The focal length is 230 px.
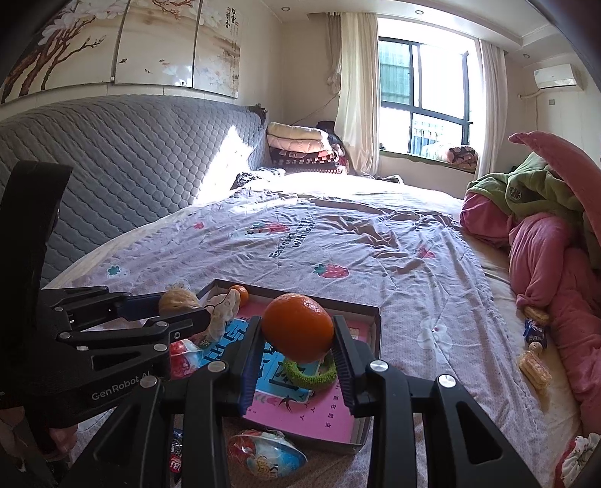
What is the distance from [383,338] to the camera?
32.0 cm

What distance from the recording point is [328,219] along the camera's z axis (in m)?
0.77

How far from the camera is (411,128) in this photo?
284.4 centimetres

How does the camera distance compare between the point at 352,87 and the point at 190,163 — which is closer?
the point at 190,163

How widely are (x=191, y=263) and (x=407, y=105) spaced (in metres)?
3.54

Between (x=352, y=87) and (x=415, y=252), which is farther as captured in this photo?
(x=352, y=87)

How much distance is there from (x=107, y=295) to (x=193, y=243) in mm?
495

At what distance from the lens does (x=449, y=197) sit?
1312 millimetres

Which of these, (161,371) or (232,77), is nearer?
(161,371)

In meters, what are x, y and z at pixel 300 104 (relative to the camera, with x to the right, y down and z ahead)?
(0.005, -1.713, 2.483)

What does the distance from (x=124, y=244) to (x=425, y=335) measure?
2.704ft

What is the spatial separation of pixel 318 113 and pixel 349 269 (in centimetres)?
256.2

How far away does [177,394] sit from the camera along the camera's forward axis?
57 millimetres

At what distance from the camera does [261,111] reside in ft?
5.71

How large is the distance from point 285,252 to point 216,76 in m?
1.61

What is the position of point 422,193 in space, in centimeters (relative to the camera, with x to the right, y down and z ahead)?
(76.7, -33.3, 130.3)

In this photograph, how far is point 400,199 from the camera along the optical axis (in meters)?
1.07

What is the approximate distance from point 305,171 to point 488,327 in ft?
5.98

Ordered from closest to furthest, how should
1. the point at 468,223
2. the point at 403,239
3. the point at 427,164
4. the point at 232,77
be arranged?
the point at 403,239 → the point at 468,223 → the point at 232,77 → the point at 427,164

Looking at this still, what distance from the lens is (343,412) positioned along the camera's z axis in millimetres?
203

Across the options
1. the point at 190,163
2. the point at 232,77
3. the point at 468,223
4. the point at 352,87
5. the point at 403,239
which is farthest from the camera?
the point at 352,87

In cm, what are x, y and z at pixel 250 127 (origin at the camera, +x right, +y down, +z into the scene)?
(-37.0, -88.5, 156.2)

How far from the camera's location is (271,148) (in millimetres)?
1896
